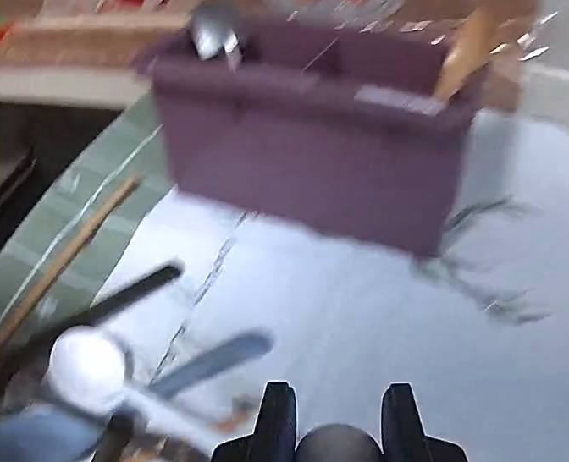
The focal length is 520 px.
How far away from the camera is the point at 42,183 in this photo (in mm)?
373

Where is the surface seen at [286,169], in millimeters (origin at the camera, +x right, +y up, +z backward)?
(1, 35, -297)

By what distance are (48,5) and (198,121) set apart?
1.145ft

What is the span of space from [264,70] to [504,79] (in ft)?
0.749

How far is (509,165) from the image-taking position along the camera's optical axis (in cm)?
36.2

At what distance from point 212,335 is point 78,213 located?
143 millimetres

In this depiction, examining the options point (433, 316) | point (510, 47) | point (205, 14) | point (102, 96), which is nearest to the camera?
point (433, 316)

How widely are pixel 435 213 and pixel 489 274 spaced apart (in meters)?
0.053

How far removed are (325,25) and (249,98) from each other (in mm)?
83

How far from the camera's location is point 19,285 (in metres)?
0.296

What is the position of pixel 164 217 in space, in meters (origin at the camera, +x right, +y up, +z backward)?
(-0.079, 0.010, -0.339)

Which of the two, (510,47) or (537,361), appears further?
(510,47)

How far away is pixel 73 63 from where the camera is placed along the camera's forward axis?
525 millimetres

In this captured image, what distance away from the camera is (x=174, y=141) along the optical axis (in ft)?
1.053

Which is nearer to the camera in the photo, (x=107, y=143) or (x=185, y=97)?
(x=185, y=97)

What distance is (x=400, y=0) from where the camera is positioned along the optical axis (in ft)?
1.257

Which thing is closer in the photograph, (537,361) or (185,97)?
(537,361)

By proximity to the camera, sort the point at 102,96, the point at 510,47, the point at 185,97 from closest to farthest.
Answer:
the point at 185,97 → the point at 510,47 → the point at 102,96

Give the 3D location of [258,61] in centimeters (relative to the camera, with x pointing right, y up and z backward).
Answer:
(-1.9, 11.4, -33.8)

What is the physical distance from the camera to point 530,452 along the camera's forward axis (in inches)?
8.20

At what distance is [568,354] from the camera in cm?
24.3

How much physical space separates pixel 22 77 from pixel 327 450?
578 millimetres

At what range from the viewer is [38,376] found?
0.835 feet
